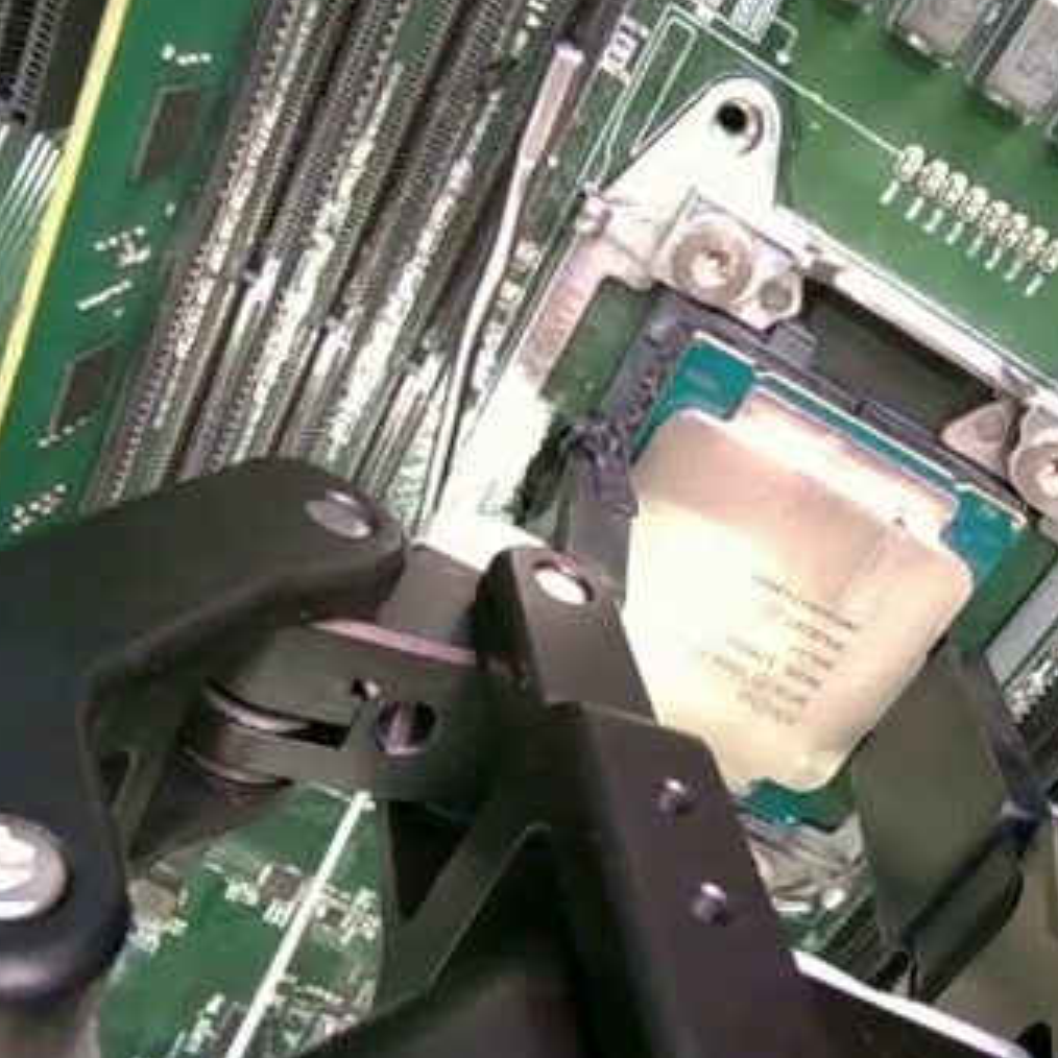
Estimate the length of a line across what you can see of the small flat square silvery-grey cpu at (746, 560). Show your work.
Actual size ≈ 4.5 cm
Edge pixels: (618, 470), (913, 677)
Apparent size = √((913 - 618)² + (677 - 470)²) = 360 px
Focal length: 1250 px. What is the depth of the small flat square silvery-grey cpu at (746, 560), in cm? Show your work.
Distance = focal length × actual size / apparent size = 1250 × 4.5 / 360 = 15.6 cm
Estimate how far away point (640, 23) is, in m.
0.129
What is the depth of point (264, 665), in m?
0.103
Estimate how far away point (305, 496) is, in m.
0.109
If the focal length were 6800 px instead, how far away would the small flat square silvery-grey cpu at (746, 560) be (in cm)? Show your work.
Distance = focal length × actual size / apparent size = 6800 × 4.5 / 360 = 85.0 cm
